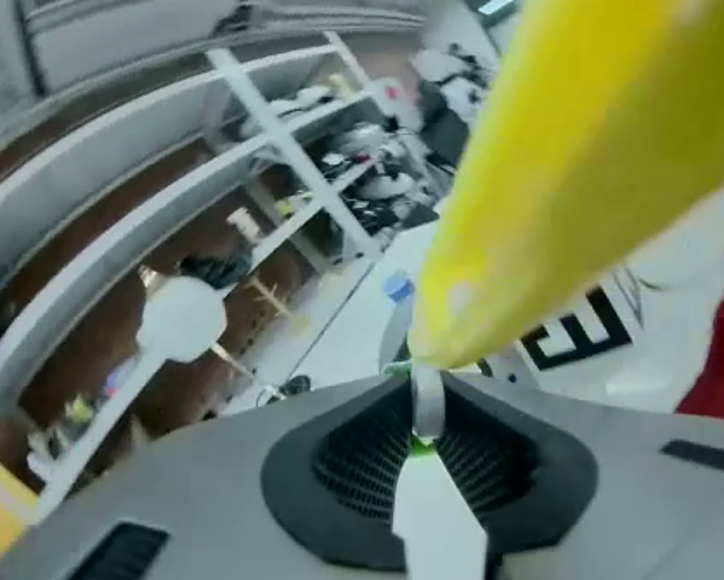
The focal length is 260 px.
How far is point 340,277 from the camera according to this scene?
5.158 feet

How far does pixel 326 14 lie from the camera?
191.3 cm

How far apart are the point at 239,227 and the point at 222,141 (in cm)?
89.2

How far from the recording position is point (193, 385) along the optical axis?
1490mm

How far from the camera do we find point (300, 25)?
71.17 inches

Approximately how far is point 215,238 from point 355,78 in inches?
61.89

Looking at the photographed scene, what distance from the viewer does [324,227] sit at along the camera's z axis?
2075 millimetres

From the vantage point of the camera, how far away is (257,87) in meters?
1.388

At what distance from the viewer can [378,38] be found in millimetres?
2935

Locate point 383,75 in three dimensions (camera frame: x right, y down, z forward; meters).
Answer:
(0.184, -2.990, 2.935)

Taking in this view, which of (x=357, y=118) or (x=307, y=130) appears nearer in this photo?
(x=307, y=130)

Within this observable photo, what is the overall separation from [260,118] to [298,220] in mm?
584

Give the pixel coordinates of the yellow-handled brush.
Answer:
(638,66)

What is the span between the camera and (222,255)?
1655 millimetres

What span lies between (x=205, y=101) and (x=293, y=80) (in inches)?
31.13

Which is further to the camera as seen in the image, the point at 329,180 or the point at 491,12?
the point at 491,12

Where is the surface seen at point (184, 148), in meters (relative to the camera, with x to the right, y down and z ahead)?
(-1.230, -0.881, 1.484)

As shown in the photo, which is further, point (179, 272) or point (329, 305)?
point (329, 305)
